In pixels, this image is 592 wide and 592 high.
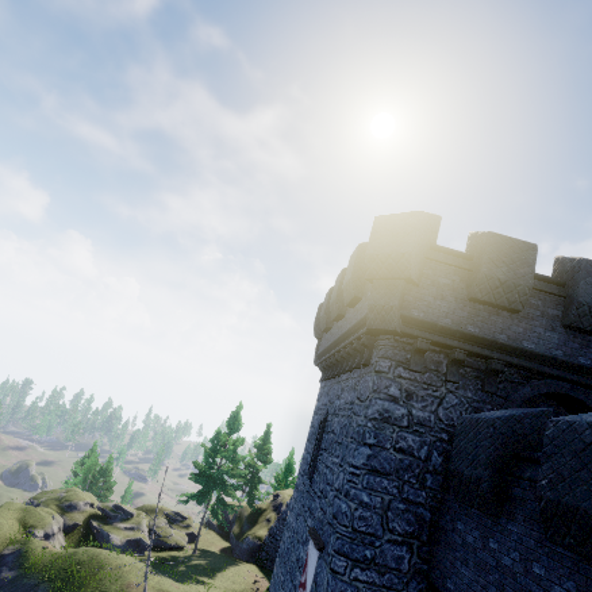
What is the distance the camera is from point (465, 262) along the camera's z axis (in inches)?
465

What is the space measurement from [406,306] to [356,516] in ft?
17.7

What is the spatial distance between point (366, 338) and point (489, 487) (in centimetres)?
512

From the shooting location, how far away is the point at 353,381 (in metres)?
13.6

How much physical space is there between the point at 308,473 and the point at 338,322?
5884mm

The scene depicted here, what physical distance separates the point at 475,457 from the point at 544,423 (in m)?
1.50

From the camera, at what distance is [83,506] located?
33.3 m

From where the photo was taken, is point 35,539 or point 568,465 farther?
point 35,539

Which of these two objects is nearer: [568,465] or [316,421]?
[568,465]

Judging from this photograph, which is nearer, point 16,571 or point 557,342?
point 557,342

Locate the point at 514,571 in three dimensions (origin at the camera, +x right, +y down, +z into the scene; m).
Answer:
(3.74, 4.74, 7.33)

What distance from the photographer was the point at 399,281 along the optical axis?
1135 centimetres

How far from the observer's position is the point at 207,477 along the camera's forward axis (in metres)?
35.0

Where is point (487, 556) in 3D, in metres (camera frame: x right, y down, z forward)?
(3.64, 4.99, 8.15)

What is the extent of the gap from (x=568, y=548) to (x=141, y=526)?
34.2 meters

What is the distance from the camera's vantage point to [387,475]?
10.6 metres

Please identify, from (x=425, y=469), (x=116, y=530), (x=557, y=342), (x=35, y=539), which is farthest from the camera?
(x=116, y=530)

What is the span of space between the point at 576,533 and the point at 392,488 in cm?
512

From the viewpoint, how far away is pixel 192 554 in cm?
3355

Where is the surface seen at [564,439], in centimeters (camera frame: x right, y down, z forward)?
(396, 216, 648)

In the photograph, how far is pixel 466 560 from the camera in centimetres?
872

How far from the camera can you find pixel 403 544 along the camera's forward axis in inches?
404

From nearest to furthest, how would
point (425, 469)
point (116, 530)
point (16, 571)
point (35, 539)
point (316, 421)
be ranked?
point (425, 469)
point (316, 421)
point (16, 571)
point (35, 539)
point (116, 530)
